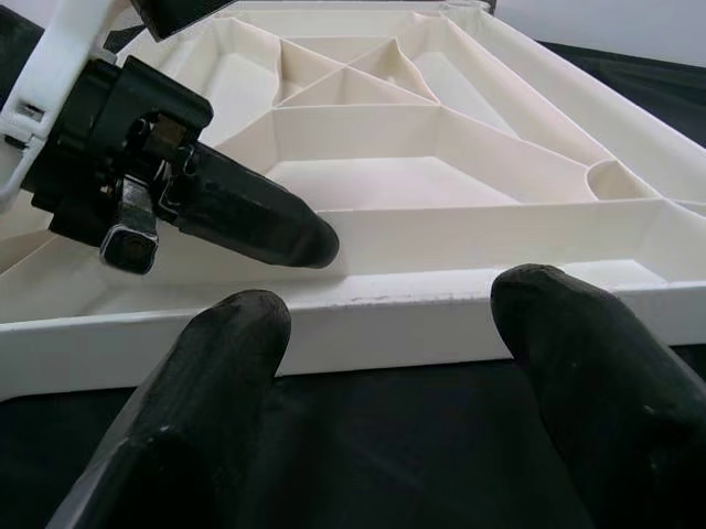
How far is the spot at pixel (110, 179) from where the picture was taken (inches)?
4.7
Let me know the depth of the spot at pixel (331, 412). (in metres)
0.136
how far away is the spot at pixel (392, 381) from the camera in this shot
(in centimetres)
14.6
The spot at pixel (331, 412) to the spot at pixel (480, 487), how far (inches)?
1.8
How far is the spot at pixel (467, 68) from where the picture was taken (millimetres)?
339
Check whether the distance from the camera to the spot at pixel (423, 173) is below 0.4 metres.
yep
